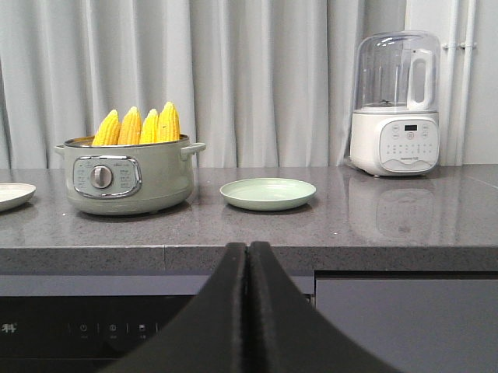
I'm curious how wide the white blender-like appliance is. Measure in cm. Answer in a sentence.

The real width of the white blender-like appliance is roughly 22.1 cm.

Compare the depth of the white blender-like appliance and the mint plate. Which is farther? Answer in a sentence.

Looking at the white blender-like appliance and the mint plate, the one further back is the white blender-like appliance.

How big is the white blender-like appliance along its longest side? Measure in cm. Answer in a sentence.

The longest side of the white blender-like appliance is approximately 35.4 cm.

